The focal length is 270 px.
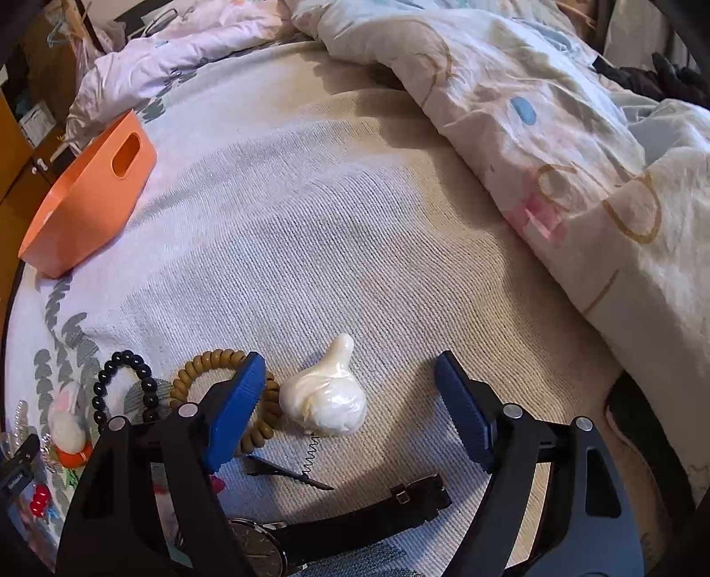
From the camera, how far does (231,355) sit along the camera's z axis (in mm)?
120

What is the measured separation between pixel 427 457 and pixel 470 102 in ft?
0.655

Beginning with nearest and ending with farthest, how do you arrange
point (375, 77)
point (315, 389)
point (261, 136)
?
point (315, 389), point (261, 136), point (375, 77)

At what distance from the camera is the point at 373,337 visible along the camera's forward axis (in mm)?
120

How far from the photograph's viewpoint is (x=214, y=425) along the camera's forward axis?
6.3 centimetres

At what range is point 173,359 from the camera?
11.9 cm

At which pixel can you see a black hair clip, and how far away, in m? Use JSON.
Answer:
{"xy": [288, 475], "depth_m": 0.092}

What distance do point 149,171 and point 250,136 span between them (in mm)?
118

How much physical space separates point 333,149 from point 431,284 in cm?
12.0

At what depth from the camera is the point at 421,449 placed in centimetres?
9.5

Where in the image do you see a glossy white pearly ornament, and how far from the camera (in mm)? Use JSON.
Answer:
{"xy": [325, 397], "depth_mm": 87}

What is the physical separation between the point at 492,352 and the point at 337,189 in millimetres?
119

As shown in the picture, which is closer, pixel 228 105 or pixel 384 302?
pixel 384 302

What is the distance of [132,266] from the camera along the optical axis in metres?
0.151

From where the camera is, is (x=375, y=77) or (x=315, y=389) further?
(x=375, y=77)

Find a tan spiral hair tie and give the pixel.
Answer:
[185, 377]

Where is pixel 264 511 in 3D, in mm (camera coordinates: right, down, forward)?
(-37, 96, 83)

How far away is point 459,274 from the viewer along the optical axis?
0.415ft

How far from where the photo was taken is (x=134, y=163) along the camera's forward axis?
0.568 feet

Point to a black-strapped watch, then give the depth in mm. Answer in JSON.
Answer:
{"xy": [355, 519], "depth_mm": 77}

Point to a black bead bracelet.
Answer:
(129, 381)

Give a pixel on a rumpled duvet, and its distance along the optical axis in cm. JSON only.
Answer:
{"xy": [555, 132], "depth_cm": 10.6}

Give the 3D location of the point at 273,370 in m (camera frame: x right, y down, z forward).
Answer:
(-0.035, 0.039, 0.118)
